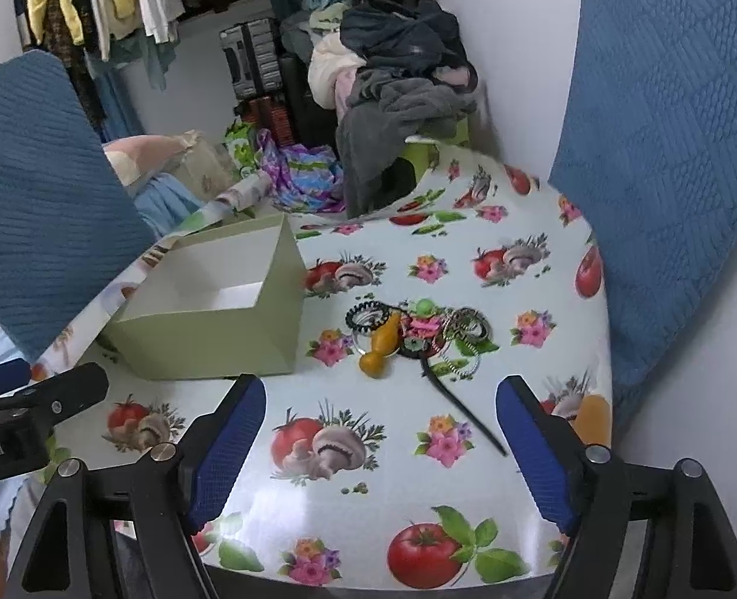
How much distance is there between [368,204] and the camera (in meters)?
1.084

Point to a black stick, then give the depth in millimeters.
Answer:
(476, 421), 340 millimeters

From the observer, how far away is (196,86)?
1886mm

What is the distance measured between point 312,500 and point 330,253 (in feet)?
1.188

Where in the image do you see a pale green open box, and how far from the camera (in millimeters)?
(204, 338), 368 millimeters

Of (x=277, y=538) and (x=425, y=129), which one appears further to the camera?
(x=425, y=129)

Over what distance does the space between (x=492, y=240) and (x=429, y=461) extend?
1.123 feet

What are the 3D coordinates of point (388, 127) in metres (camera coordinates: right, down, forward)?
(0.045, -0.409, 0.788)

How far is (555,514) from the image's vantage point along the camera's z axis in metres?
0.067

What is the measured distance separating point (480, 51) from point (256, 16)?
1.558 metres

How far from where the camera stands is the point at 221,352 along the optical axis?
1.252ft

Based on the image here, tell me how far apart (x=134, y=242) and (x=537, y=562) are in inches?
28.56

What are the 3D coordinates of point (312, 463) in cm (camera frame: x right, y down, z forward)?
(-5.6, 16.4, 33.1)

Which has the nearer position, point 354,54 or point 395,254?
point 395,254

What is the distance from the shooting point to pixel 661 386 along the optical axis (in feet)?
1.202

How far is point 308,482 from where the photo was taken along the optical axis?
318 mm

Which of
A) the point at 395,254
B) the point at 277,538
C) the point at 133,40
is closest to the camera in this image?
the point at 277,538

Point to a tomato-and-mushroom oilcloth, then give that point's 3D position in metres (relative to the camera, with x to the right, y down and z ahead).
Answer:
(380, 491), at (0.010, 0.181, 0.307)

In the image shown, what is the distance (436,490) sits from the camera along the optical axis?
29.9 centimetres

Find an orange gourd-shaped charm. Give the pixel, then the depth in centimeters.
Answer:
[380,347], 39.6 centimeters

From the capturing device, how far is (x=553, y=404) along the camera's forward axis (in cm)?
31.7
